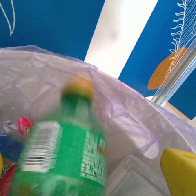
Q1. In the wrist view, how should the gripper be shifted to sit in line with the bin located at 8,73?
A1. Approximately 8.9 cm left and 1.3 cm up.

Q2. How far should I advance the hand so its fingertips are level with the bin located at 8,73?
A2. Estimated 12.2 cm.

